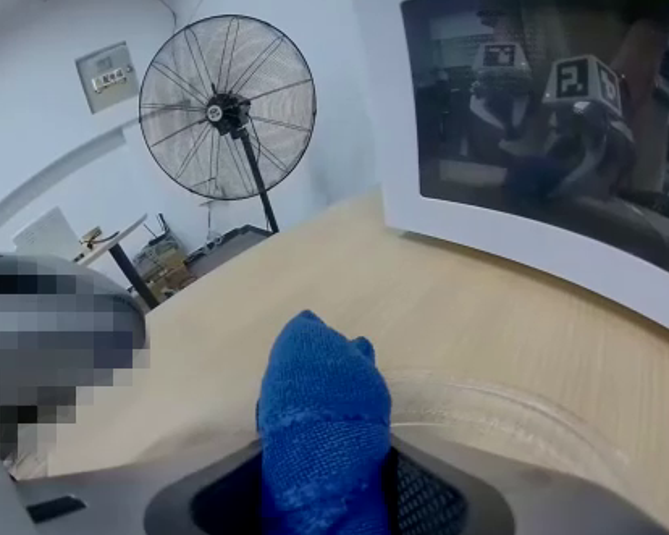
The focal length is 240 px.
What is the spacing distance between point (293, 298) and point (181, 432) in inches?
5.61

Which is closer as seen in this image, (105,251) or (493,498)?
(493,498)

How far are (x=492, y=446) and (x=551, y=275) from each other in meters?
0.175

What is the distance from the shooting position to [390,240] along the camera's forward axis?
285 millimetres

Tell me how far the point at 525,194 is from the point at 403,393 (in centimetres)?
16.9

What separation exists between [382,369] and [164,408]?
0.163 meters

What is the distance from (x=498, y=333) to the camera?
14.6 centimetres

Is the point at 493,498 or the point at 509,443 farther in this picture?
the point at 509,443

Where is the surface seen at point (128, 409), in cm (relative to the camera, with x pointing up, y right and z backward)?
(-10.8, -17.1, -14.2)

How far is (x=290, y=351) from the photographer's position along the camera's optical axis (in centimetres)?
8.4

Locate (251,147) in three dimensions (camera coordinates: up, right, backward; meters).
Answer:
(0.567, -0.379, -1.093)

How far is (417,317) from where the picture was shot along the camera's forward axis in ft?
0.568

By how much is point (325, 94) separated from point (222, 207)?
1.628m

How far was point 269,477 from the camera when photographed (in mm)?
54

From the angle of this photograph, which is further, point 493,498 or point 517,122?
point 517,122

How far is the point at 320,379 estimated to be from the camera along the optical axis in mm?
72

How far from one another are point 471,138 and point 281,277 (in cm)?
21.4

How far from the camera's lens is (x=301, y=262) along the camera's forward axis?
0.277m

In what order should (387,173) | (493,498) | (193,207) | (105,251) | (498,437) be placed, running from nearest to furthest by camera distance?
(493,498)
(498,437)
(387,173)
(105,251)
(193,207)

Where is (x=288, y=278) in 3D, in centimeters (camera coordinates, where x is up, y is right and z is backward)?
(-1.1, -4.8, -25.3)

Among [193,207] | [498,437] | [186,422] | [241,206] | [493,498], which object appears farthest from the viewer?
[241,206]

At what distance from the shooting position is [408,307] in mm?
184

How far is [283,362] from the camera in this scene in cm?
8.1
